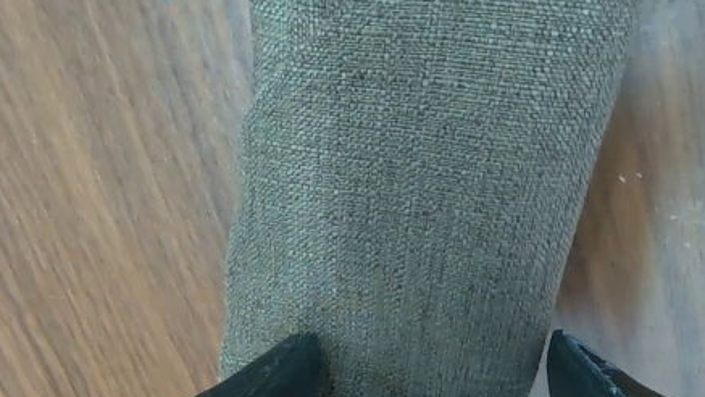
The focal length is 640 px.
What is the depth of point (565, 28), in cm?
11.4
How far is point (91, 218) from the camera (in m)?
0.18
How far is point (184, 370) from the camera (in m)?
0.19
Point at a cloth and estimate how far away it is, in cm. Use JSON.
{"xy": [442, 18], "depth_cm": 11.6}
